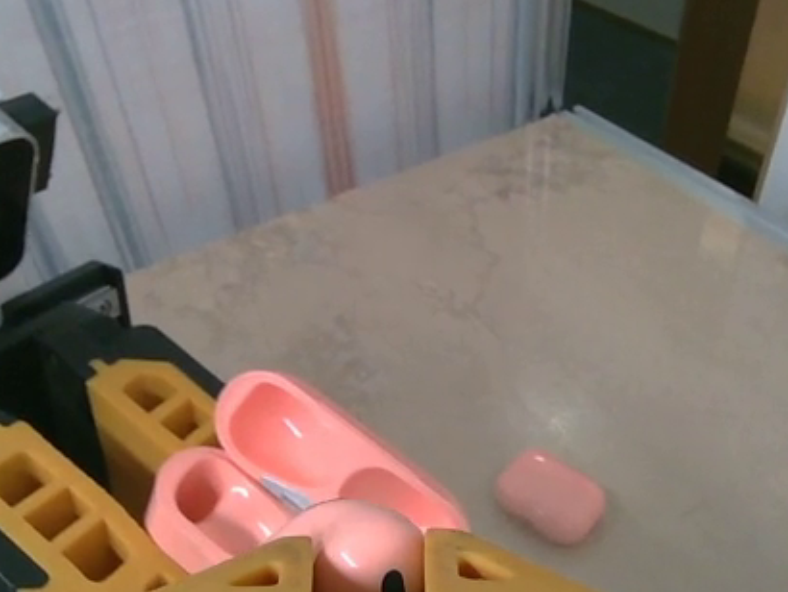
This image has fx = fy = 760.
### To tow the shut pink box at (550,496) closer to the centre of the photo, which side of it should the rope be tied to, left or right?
left

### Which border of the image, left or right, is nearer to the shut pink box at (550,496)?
right

